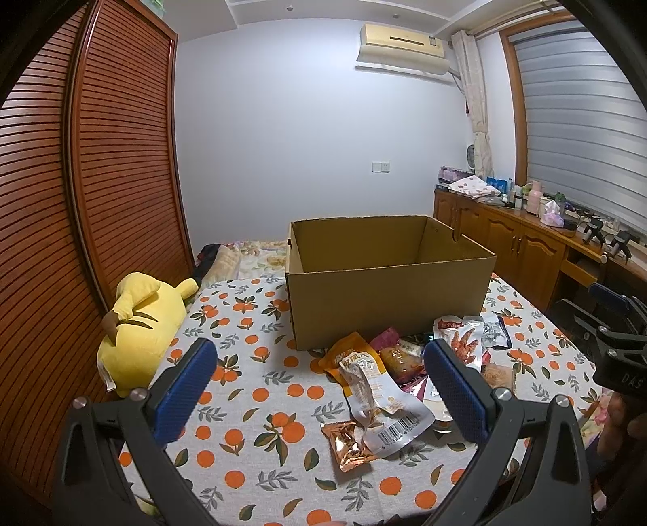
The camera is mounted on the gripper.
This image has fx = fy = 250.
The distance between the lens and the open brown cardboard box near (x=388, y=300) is 31 centimeters.
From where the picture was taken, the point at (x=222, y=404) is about 24 centimeters away.
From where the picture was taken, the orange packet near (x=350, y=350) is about 30 centimeters away.
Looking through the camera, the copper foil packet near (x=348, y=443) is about 19 centimeters away.
